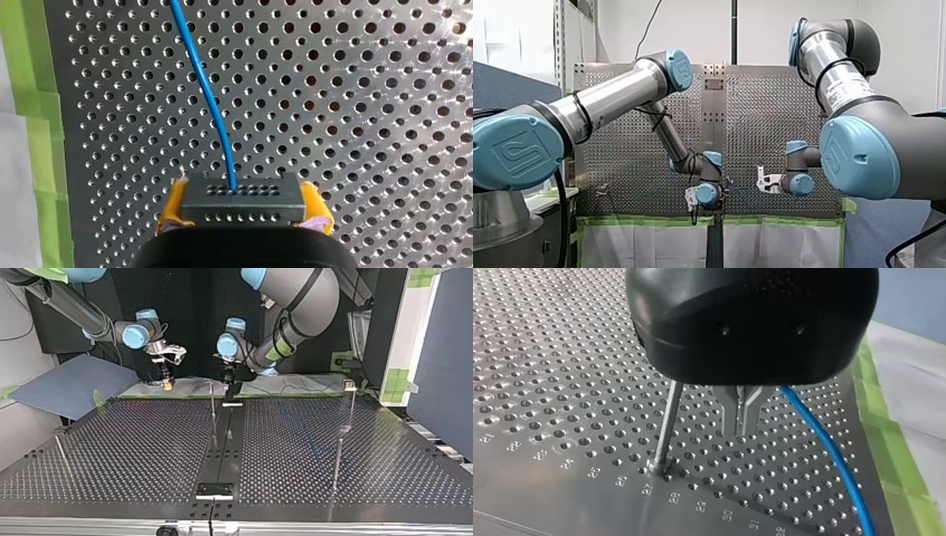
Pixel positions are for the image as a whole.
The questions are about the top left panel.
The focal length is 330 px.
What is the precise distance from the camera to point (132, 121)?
316mm

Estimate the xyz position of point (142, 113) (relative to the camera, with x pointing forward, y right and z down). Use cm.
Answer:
(30.8, -8.8, -2.8)

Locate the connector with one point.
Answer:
(243,198)

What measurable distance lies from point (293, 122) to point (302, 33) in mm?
72

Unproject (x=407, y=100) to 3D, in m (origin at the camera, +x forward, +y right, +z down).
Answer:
(0.262, 0.132, -0.033)

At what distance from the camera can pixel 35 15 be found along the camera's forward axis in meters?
0.301

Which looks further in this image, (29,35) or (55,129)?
(55,129)

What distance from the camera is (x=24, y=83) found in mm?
324

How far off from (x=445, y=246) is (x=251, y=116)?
0.202 metres

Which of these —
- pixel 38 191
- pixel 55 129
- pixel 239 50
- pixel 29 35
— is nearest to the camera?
pixel 239 50

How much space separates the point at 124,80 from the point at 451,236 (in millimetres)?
315

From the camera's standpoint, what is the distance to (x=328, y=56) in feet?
0.863

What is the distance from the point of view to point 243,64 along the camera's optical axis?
27.8 cm

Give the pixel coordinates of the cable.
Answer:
(206, 95)

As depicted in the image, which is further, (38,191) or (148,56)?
(38,191)

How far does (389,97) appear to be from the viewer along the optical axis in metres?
0.264

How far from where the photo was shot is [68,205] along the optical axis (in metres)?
0.358

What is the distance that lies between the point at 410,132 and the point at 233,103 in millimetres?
147

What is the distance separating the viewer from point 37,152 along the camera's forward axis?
0.345m
